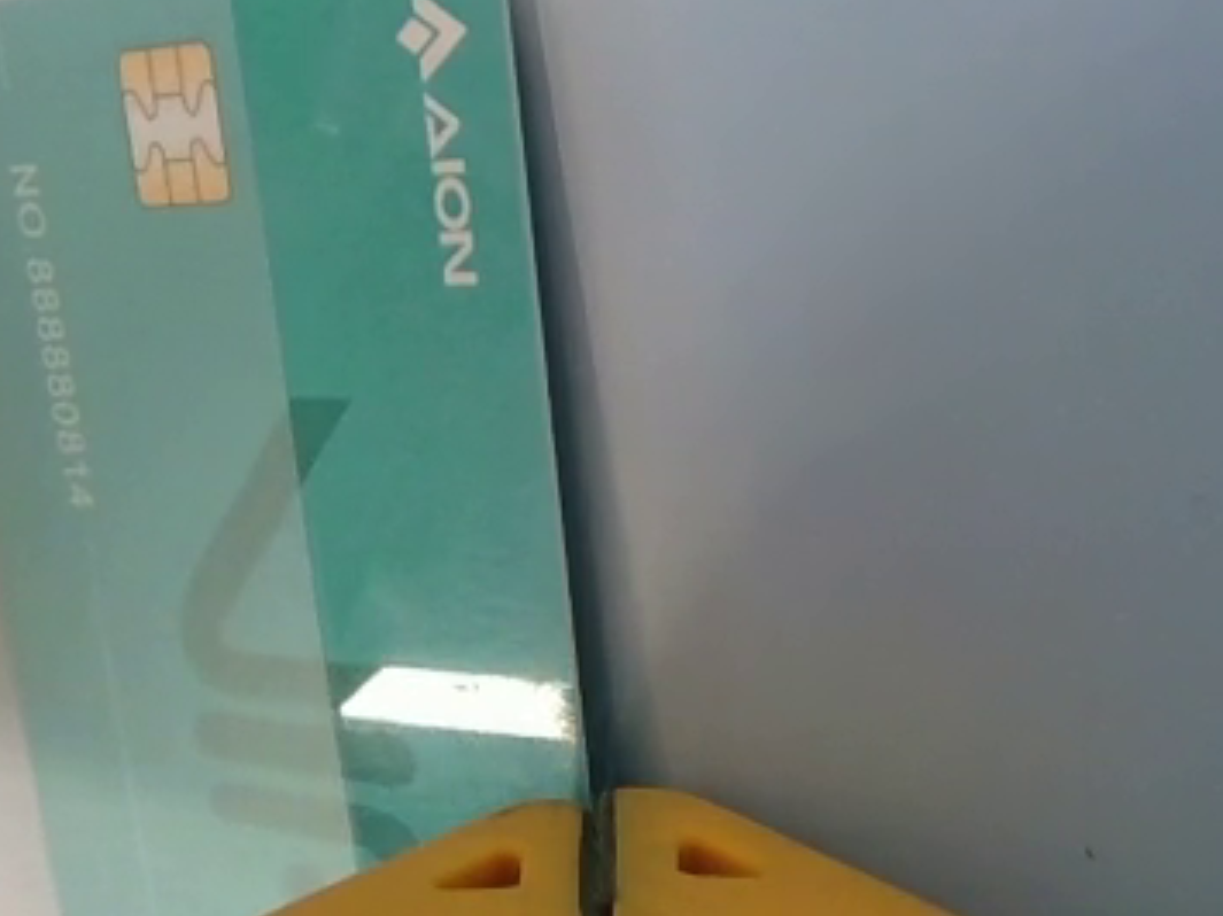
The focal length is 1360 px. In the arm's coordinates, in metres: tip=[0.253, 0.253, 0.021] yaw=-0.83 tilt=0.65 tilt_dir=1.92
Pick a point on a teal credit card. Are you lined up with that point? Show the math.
Teal credit card: at (263, 483)
Where the gripper would land, going straight down: (657, 825)
Error right in the picture ≈ -0.028 m
Error up in the picture ≈ 0.024 m
Picture right, in the arm's axes = (cos(yaw), sin(yaw)) = (cos(-0.83), sin(-0.83)) = (0.675, -0.738)
Picture up, in the arm's axes = (-sin(yaw), cos(yaw)) = (0.738, 0.675)
Move = error right × picture right + error up × picture up = -0.028 × (0.675, -0.738) + 0.024 × (0.738, 0.675) = (-0.001, 0.037) m
Target = tip + move = (0.253, 0.253) + (-0.001, 0.037) = (0.252, 0.290) m
Distance to move = √((-0.001)² + 0.037²) = 0.037 m
Lined up (within 0.02 m)? 0.037 ≥ 0.02, so no
